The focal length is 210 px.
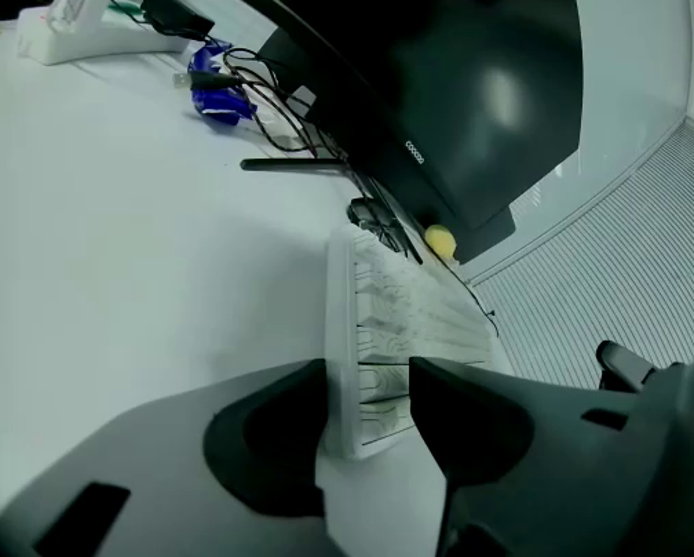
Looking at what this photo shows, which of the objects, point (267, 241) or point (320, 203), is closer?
point (267, 241)

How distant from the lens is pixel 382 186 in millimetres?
424

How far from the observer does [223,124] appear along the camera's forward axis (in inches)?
6.17

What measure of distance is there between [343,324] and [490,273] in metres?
0.952

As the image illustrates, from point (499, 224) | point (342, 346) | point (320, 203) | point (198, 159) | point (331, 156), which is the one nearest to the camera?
point (342, 346)

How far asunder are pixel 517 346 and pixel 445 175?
0.756 m

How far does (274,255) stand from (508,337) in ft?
2.974

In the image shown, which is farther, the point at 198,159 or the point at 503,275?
the point at 503,275

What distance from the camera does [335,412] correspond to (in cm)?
8.9

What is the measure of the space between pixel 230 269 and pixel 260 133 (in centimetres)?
18.0

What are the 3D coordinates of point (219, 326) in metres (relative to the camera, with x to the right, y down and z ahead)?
(-0.062, 0.024, 0.095)

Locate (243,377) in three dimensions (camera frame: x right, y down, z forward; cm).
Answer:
(-5.2, 4.9, 9.6)

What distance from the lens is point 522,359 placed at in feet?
1.995

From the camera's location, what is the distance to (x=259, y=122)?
0.487 ft

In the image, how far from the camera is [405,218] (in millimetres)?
464

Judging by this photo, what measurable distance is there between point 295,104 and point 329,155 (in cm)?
11.9

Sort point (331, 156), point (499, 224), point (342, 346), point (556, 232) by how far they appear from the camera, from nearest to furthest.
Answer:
point (342, 346), point (331, 156), point (499, 224), point (556, 232)

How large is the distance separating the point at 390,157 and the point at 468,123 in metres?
0.185

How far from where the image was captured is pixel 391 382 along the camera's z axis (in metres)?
0.102

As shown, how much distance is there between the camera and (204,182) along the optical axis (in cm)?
12.0

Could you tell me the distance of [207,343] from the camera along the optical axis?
87mm

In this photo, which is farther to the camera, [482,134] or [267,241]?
[482,134]

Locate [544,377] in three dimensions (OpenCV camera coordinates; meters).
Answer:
(0.691, 0.380, 0.525)
